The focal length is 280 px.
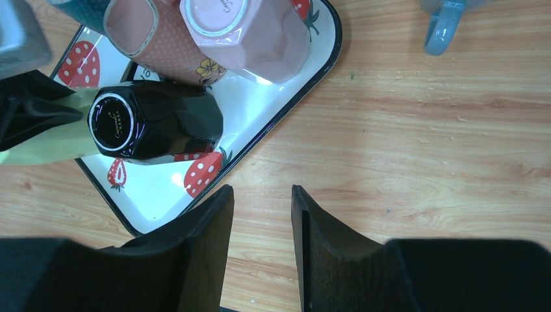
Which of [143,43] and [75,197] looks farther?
[75,197]

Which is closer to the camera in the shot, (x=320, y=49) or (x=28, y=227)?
(x=320, y=49)

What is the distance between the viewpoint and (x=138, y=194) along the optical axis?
1.201 feet

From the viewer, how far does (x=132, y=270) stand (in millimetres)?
47

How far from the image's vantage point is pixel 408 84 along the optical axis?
0.256 meters

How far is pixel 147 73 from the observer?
341 mm

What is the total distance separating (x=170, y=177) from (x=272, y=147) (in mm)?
139

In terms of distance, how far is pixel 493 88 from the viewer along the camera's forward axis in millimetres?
236

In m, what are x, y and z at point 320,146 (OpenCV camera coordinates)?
(0.048, -0.008, 0.288)

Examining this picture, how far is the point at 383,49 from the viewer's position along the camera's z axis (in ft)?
0.851

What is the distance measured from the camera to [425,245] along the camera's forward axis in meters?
0.033

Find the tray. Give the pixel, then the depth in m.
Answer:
[172,194], 0.349 m

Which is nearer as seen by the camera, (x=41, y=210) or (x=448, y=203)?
(x=448, y=203)

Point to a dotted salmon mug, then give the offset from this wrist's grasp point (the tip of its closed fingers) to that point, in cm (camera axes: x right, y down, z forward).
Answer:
(146,32), offset (-9.2, -11.3, 6.5)

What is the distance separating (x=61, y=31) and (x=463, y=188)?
52.3 centimetres

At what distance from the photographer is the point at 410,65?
0.254 meters

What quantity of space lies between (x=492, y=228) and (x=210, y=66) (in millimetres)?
302

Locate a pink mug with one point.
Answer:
(249,30)

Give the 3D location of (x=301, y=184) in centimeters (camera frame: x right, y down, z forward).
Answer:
(3.1, 3.2, 29.9)

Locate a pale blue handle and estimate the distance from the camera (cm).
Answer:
(445, 26), 18.4 cm

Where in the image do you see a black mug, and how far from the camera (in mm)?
(156,121), 230 mm

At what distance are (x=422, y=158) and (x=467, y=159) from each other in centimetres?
3.6
